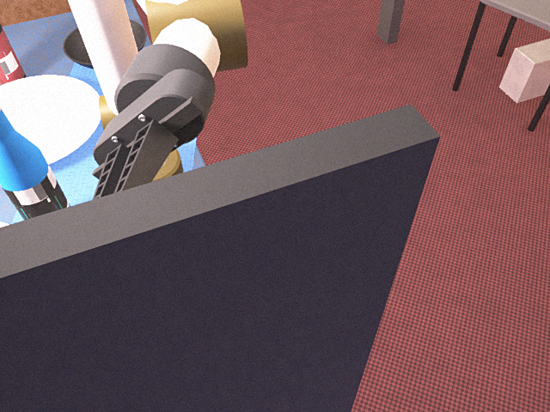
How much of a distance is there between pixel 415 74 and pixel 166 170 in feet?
6.392

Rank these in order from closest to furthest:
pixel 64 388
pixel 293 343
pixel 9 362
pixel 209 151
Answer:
pixel 9 362 < pixel 64 388 < pixel 293 343 < pixel 209 151

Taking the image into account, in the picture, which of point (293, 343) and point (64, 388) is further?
point (293, 343)

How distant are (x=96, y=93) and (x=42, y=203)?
299 millimetres

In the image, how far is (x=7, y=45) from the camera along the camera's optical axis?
2.819 feet

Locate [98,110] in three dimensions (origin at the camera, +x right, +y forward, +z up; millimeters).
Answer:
(-296, 835, 160)

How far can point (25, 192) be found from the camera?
0.605 metres

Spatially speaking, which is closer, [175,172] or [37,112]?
[175,172]

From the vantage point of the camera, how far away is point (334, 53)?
98.80 inches

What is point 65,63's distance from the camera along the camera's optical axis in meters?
0.962

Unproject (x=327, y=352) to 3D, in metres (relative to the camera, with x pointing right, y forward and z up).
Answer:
(0.032, 0.306, -0.090)

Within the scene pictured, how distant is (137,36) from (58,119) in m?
0.246

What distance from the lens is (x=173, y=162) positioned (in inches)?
29.04

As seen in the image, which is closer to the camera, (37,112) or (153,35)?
(153,35)

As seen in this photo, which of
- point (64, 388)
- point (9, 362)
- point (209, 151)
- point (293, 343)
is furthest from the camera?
point (209, 151)

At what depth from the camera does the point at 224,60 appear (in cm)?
43.3

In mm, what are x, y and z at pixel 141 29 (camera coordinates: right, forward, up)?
(-259, 967, 342)

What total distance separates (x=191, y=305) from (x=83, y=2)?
41.7 centimetres

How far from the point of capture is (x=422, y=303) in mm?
1628

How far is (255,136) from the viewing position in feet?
7.016

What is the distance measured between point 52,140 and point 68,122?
46 millimetres

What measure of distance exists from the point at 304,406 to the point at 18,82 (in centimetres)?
79.3

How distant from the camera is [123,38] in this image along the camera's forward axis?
551mm
